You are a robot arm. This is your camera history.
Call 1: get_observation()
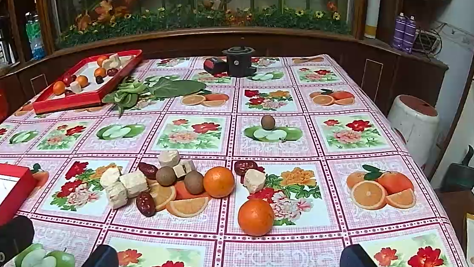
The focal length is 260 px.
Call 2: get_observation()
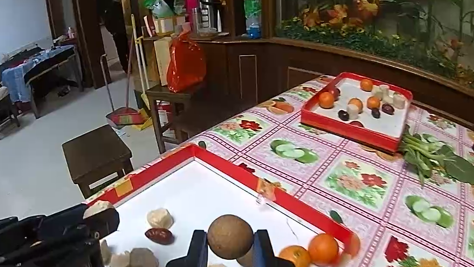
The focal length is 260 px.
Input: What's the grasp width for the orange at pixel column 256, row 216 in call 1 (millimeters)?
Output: 31 millimeters
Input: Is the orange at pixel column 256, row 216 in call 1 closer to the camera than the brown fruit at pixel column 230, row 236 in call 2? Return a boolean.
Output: false
